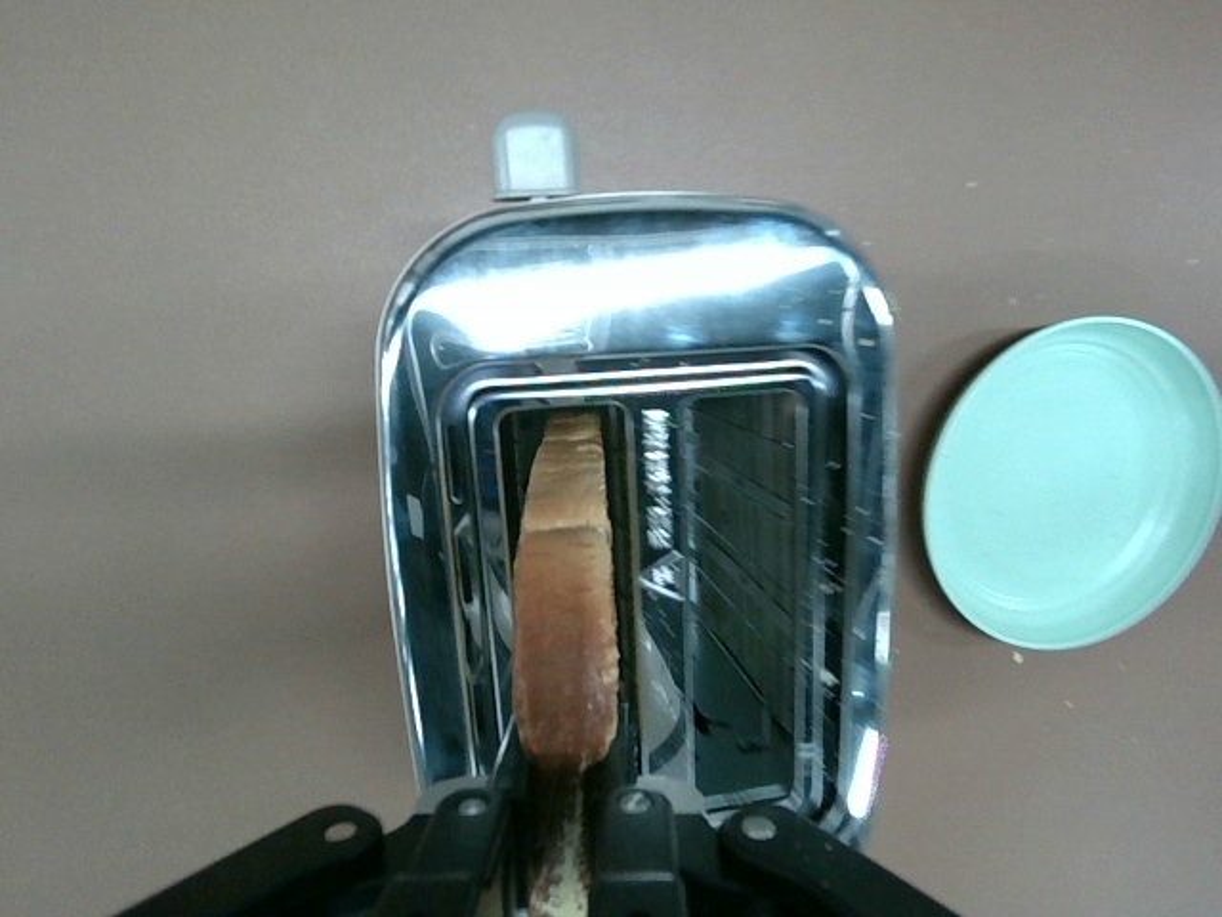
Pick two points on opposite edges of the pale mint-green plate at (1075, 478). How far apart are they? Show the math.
Physical span ≈ 19.9 cm
Opposite edges: (1073, 321), (1073, 646)
Span in the image = 646 - 321 = 325 px
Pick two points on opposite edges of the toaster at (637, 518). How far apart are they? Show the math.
Physical span ≈ 15.4 cm
Opposite edges: (384, 518), (894, 518)
Span in the image = 894 - 384 = 510 px
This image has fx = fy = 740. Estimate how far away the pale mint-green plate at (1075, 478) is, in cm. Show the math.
Depth = focal length * physical span / span in the image = 740 * 19.9 / 325 = 45.3 cm
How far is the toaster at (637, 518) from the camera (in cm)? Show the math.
Depth = focal length * physical span / span in the image = 740 * 15.4 / 510 = 22.3 cm
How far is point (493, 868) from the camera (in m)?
0.105
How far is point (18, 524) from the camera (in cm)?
35.2
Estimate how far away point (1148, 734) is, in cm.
50.8
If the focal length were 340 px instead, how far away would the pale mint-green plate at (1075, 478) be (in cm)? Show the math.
Depth = focal length * physical span / span in the image = 340 * 19.9 / 325 = 20.8 cm
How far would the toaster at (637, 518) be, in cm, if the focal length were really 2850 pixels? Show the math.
Depth = focal length * physical span / span in the image = 2850 * 15.4 / 510 = 86.1 cm
